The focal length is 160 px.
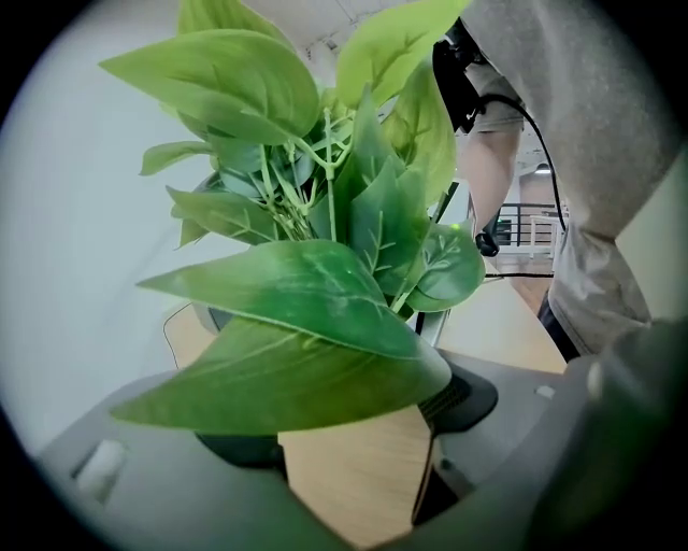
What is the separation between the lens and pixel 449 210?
0.13 meters

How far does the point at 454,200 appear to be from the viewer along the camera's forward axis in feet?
0.41
